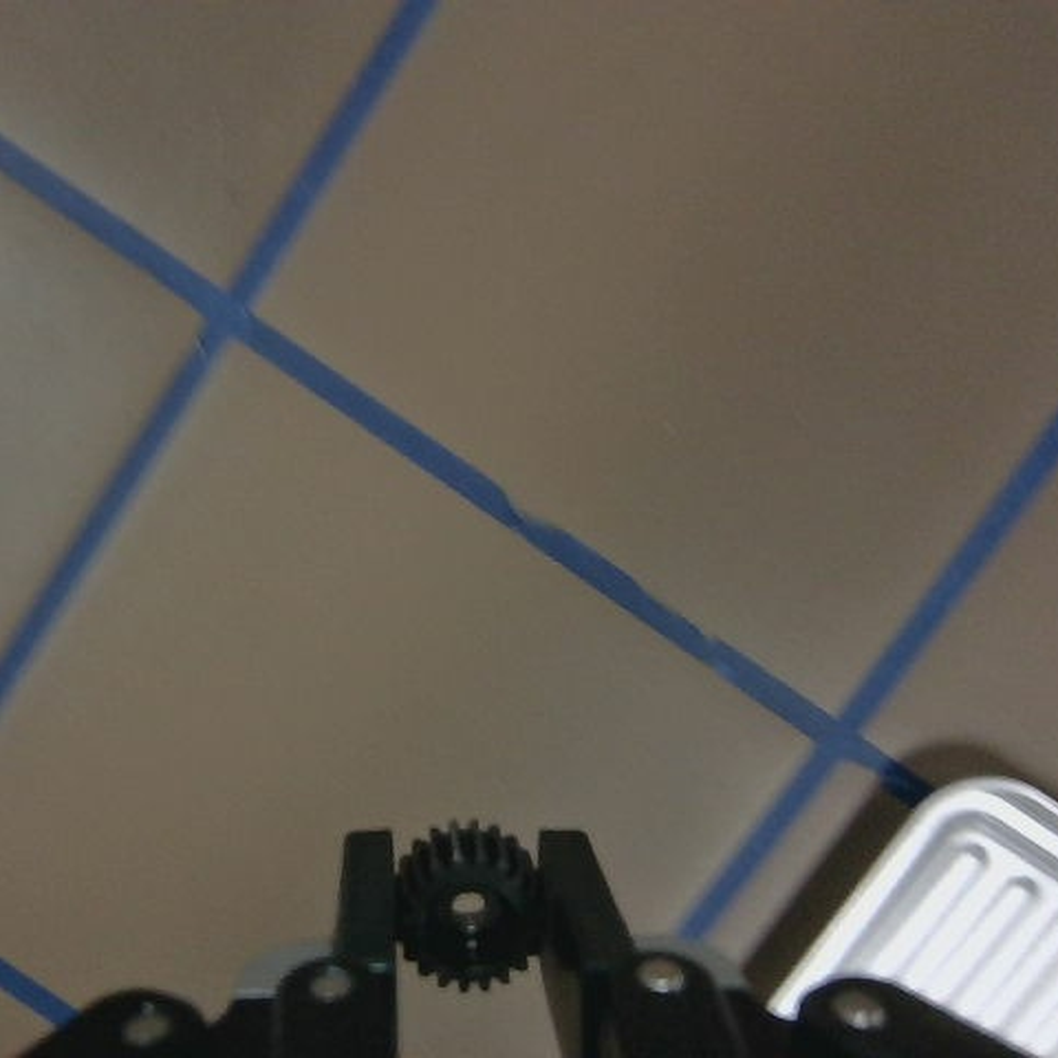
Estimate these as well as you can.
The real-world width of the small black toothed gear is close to 1.8 cm.
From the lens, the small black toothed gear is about 13.8 cm away.
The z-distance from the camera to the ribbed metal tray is 33.6 cm.
